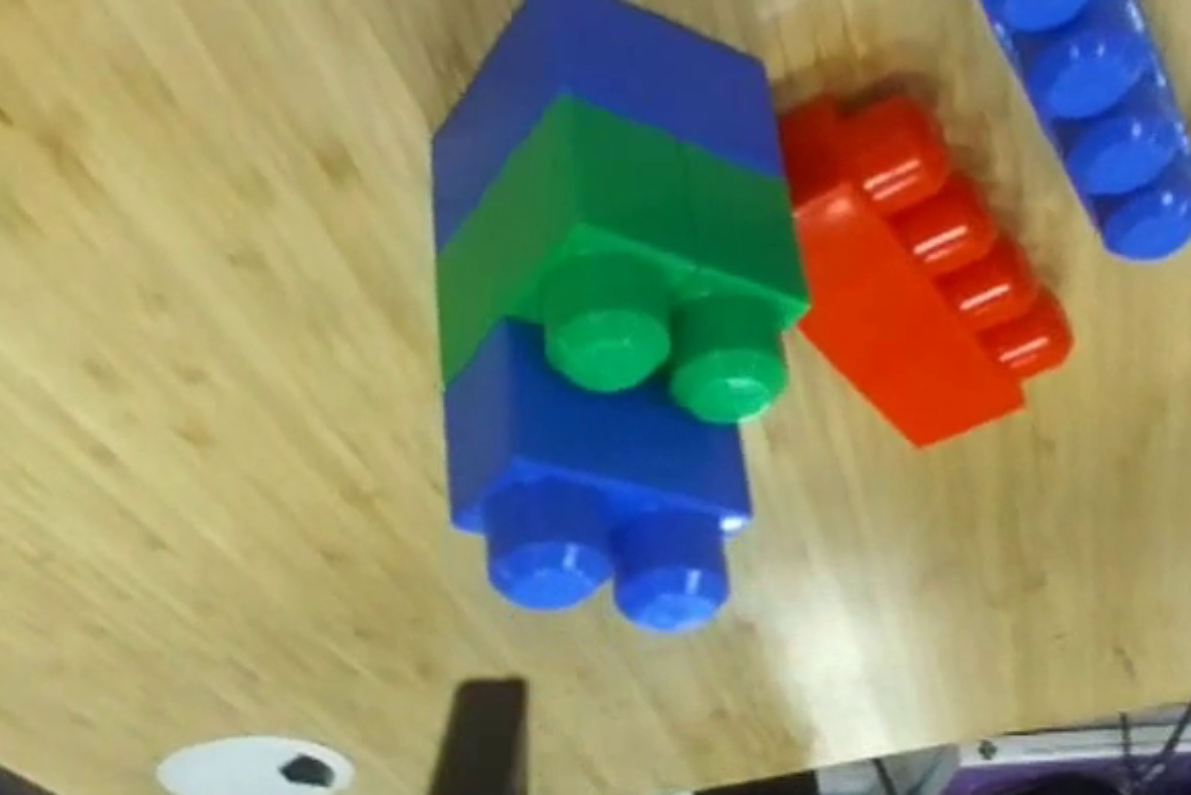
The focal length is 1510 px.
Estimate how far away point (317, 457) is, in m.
0.51
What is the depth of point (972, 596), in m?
0.65
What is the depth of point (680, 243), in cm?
32.7
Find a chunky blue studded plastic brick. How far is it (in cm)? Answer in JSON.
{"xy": [598, 485], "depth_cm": 33.0}
